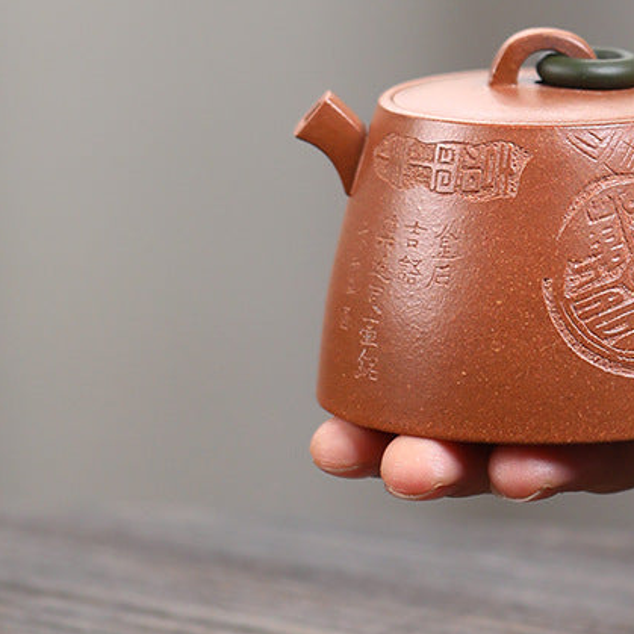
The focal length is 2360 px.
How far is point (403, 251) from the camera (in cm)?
43.3
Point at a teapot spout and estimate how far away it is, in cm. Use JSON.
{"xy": [335, 135], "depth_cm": 45.2}
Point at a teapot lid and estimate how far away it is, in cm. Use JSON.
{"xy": [556, 90], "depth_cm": 44.8}
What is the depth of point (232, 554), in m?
0.544
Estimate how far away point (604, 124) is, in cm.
42.9
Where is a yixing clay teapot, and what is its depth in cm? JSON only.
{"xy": [554, 251], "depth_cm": 42.5}
